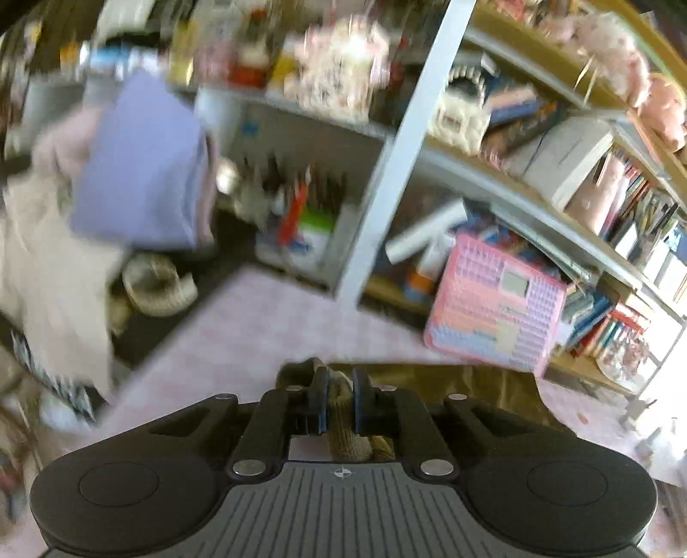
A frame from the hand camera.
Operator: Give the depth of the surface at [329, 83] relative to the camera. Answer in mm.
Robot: The depth is 427 millimetres.
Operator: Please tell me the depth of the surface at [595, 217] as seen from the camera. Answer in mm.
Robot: Approximately 464 millimetres.
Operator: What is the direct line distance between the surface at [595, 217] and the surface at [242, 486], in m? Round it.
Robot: About 0.68 metres.
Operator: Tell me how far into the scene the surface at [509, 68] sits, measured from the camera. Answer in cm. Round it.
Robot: It's 45 centimetres away.
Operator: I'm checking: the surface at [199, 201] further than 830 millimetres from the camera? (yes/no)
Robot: no
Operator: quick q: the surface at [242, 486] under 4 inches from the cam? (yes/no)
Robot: yes
